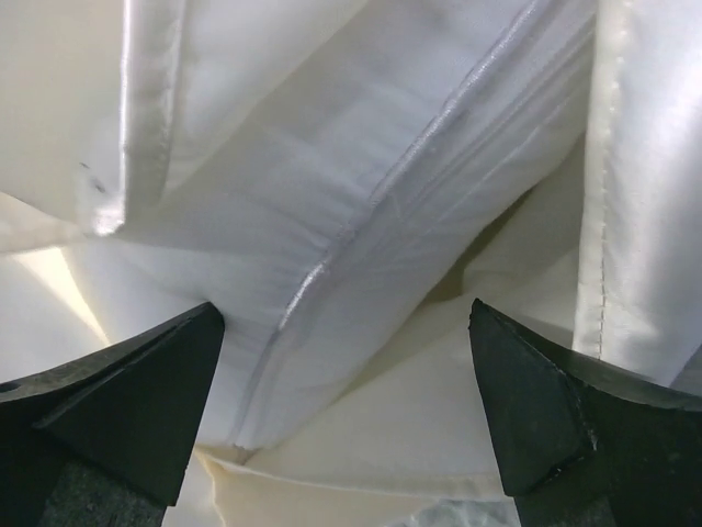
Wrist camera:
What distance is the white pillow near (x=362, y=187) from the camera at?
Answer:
Roughly 10.7 cm.
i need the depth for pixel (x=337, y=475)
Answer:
Pixel (x=337, y=475) sits about 17.3 cm away.
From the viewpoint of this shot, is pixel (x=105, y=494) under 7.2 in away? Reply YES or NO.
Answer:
YES
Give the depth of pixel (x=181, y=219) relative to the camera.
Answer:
Pixel (x=181, y=219) sits about 12.0 cm away.
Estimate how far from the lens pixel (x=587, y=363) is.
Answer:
That's 9.1 cm.
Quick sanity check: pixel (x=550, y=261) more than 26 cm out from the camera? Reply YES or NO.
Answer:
NO
